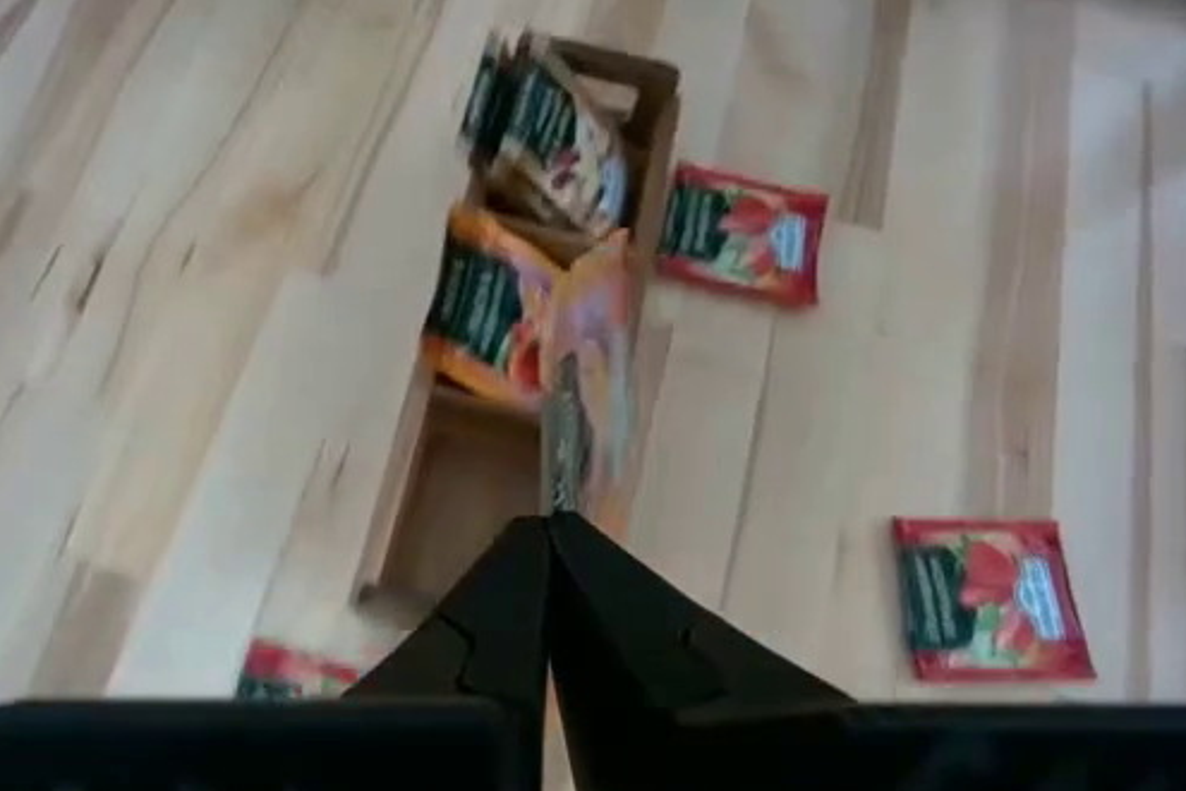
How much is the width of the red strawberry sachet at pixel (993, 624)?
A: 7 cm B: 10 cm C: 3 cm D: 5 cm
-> A
